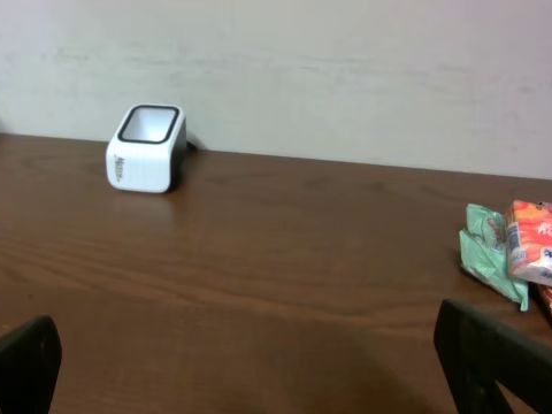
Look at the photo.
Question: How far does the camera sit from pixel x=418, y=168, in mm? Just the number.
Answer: 622

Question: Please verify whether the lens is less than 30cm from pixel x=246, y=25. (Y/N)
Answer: N.

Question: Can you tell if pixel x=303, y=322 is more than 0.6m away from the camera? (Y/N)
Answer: N.

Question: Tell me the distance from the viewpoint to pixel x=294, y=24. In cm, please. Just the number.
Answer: 53

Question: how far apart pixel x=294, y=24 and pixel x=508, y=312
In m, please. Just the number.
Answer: 0.43

